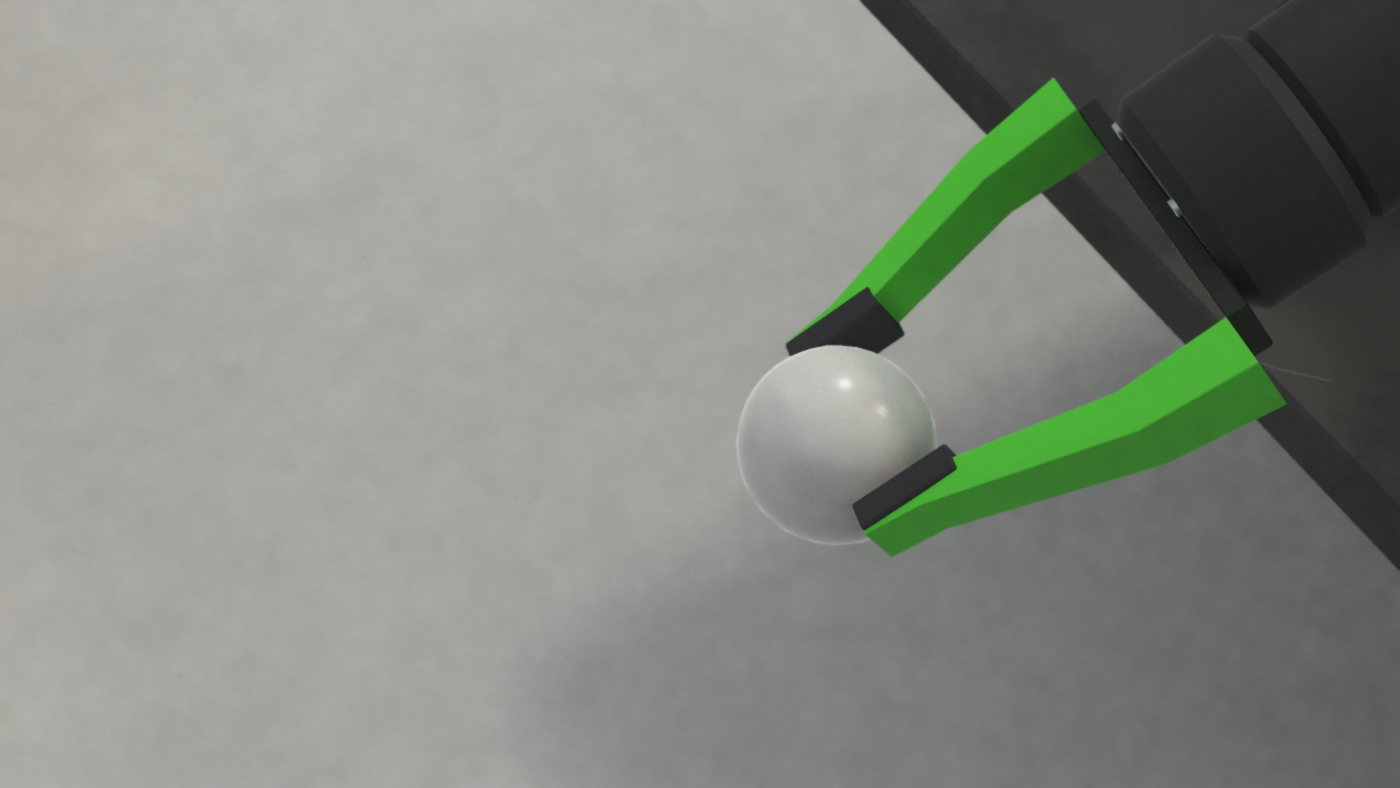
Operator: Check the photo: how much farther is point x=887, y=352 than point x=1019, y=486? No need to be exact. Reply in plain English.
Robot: About 1005 millimetres.
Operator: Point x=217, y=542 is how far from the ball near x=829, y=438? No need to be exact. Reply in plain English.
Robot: It comes to 1005 millimetres.
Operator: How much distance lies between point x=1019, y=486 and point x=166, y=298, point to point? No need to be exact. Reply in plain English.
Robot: Just about 1203 millimetres.
